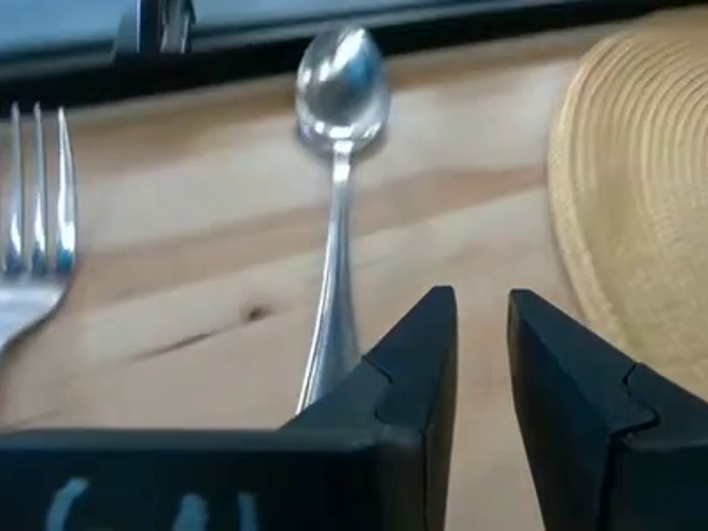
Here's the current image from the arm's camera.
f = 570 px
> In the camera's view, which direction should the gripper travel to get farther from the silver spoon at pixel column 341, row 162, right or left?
right
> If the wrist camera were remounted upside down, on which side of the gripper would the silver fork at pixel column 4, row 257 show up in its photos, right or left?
right
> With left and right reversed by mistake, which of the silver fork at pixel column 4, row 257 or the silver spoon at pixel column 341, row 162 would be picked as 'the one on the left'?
the silver spoon
